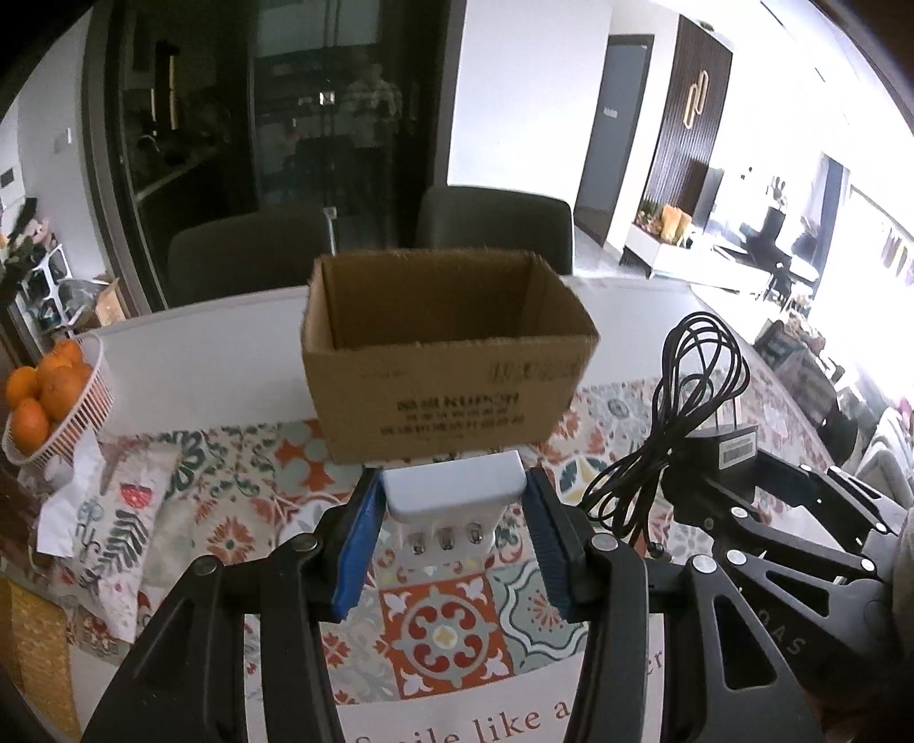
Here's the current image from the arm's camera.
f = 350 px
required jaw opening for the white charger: 0.04 metres
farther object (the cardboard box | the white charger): the cardboard box
